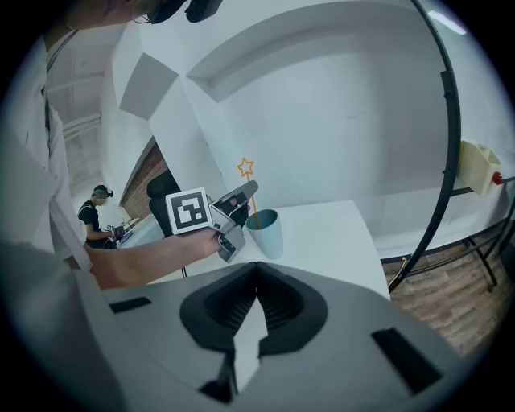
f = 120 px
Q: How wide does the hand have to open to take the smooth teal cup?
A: Around 66 millimetres, I'd say.
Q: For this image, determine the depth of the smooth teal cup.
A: I'd say 259 millimetres.
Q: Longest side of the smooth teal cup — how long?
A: Looks like 138 millimetres.
